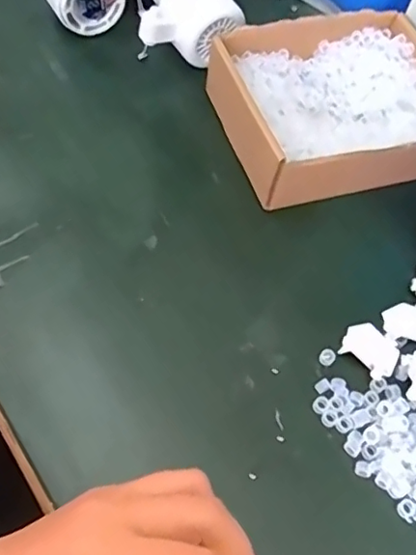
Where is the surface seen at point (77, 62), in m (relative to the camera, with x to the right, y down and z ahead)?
(-0.110, -0.181, 0.485)

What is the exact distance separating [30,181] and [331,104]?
0.794ft

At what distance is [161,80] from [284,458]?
1.046ft

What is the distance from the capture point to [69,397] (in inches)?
13.15

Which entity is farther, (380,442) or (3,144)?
(3,144)

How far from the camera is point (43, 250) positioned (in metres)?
0.375

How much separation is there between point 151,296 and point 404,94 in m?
0.259

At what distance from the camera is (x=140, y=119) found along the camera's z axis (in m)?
0.466

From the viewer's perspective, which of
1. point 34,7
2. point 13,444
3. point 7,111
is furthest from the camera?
point 34,7

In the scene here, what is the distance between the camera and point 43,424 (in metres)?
0.326

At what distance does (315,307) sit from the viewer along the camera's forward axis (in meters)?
0.376

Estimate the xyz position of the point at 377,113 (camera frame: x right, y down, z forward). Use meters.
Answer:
(0.134, -0.130, 0.454)

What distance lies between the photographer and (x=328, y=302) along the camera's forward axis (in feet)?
1.243

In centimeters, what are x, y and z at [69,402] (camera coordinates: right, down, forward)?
(-7.8, 7.0, 33.3)

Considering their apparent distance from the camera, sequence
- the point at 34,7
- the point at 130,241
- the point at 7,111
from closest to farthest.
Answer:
1. the point at 130,241
2. the point at 7,111
3. the point at 34,7

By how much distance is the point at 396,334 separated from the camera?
0.367 m

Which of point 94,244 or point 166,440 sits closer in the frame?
point 166,440

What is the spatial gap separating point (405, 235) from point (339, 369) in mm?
119

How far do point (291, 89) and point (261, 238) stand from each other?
13.8cm

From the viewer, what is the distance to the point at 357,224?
41.9 cm

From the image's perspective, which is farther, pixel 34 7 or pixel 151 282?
pixel 34 7

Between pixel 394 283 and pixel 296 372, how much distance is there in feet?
0.318

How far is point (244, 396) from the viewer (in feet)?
1.120
